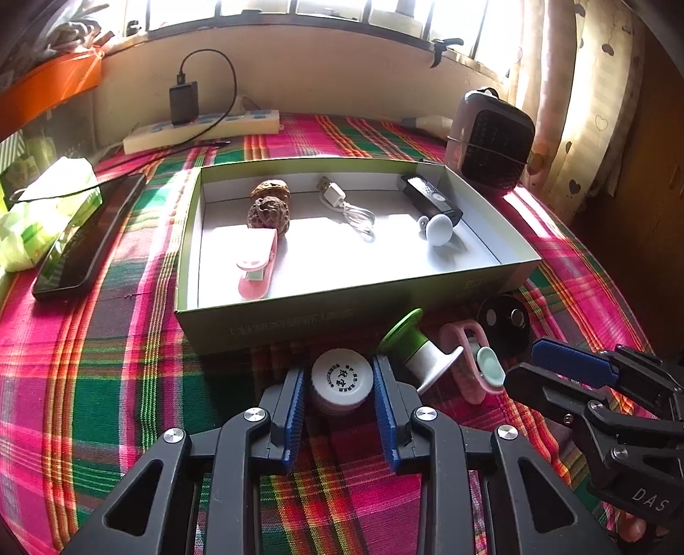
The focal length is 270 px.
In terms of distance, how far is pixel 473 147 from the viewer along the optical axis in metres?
0.279

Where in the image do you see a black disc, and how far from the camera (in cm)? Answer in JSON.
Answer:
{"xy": [505, 324], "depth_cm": 14.7}

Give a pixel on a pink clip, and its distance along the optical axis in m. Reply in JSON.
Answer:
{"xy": [472, 364], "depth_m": 0.121}

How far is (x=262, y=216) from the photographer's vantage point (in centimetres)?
17.0

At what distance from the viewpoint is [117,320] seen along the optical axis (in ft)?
0.407

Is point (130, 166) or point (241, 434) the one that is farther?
point (130, 166)

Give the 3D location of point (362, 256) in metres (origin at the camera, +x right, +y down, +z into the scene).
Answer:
(0.015, -0.015, 0.191)

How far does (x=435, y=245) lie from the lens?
0.688 feet

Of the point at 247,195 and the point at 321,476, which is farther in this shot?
the point at 247,195

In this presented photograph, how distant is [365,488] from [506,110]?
0.383 meters

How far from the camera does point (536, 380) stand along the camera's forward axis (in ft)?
0.303

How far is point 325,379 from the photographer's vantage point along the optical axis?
0.354ft

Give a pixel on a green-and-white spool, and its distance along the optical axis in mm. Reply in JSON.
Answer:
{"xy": [416, 346], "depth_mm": 121}

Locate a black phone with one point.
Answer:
(87,240)

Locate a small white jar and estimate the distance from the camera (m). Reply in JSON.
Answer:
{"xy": [340, 381], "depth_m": 0.108}

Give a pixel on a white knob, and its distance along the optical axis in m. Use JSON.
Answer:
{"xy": [441, 229], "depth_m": 0.203}

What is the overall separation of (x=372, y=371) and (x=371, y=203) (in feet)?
0.556

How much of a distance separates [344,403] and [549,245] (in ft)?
1.104

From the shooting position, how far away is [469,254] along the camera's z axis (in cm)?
21.7

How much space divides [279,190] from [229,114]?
28.0 centimetres

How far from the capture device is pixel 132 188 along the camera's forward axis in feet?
0.659

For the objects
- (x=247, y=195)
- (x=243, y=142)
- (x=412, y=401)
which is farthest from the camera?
(x=243, y=142)

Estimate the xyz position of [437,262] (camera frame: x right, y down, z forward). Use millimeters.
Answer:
(74, -12, 201)
